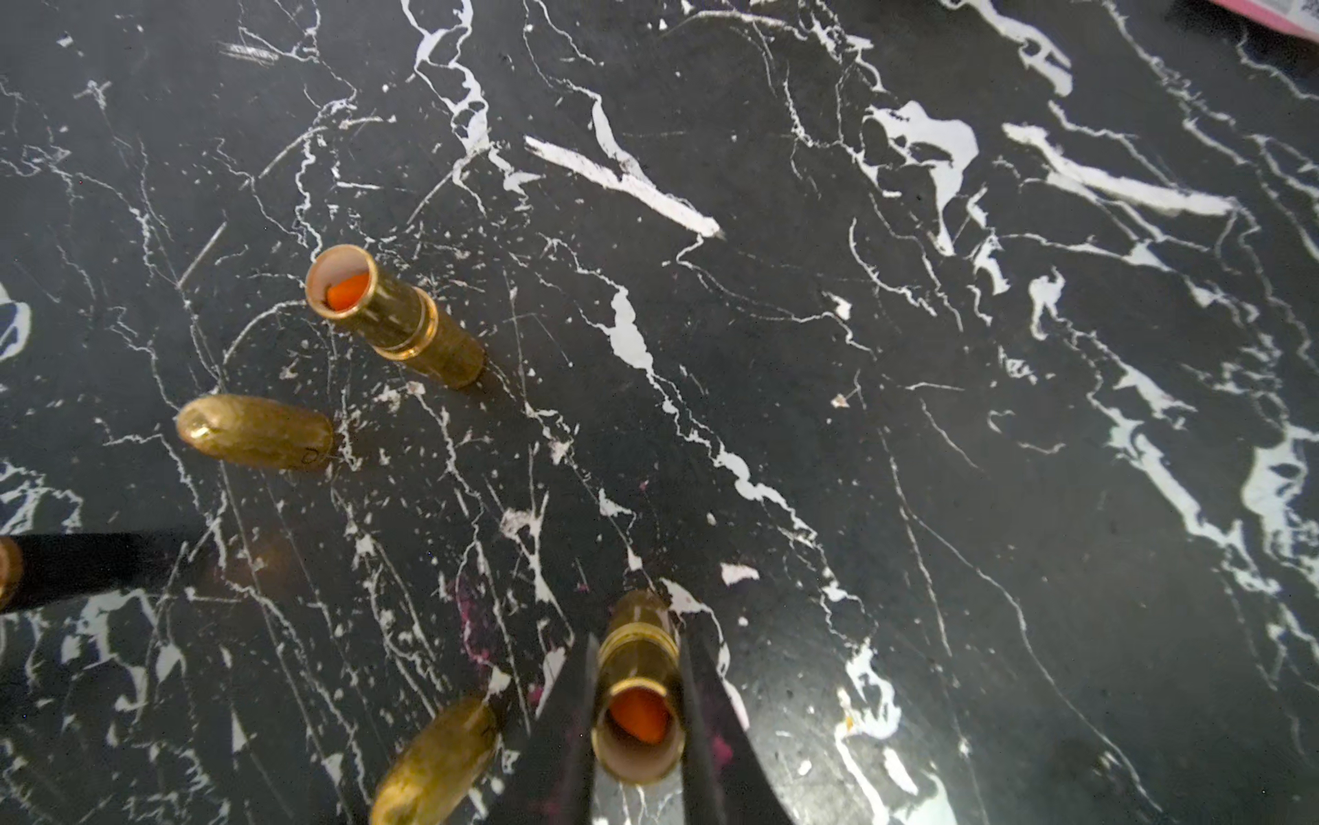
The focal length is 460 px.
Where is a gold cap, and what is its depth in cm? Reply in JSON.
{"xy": [437, 764], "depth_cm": 11.2}
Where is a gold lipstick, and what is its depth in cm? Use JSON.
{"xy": [637, 720], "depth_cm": 8.1}
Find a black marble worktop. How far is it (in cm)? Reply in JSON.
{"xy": [929, 427], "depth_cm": 14.2}
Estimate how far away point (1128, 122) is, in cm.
15.6
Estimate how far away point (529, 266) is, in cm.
16.1
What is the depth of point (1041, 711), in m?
0.126
